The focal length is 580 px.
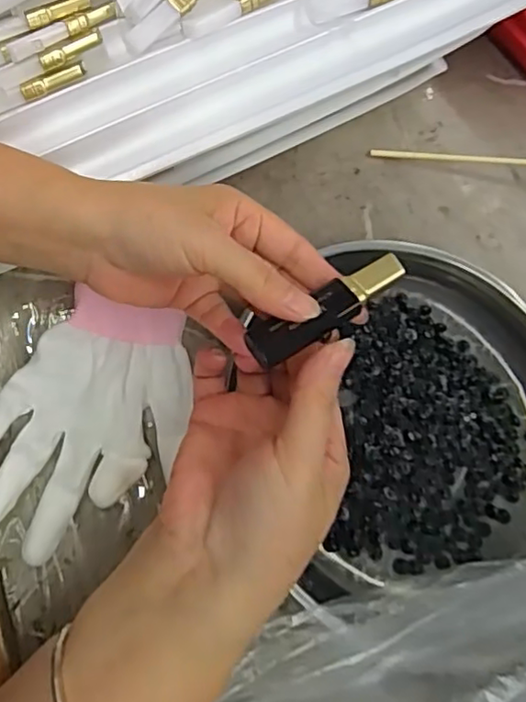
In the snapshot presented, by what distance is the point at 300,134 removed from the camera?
389 millimetres

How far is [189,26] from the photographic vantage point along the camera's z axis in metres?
0.305

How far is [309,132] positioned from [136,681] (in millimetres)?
310

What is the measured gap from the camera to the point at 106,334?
0.354m

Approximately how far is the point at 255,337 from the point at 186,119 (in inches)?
5.22

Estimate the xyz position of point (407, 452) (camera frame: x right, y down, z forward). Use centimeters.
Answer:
(7.5, 4.6, 39.5)

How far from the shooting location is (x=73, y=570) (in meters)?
0.361

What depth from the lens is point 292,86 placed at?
324 millimetres

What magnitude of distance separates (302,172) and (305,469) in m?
0.211

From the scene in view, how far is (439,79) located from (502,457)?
9.92 inches

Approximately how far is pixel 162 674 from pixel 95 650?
29mm

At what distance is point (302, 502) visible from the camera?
27.5 cm

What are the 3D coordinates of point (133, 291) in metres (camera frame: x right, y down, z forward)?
(-0.065, -0.031, 0.289)

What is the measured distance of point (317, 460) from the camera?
279mm

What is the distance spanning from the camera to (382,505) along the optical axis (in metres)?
0.392

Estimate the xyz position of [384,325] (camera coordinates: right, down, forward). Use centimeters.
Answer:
(7.1, -2.4, 40.3)

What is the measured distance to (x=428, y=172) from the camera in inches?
16.65

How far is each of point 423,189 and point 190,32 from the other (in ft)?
0.652
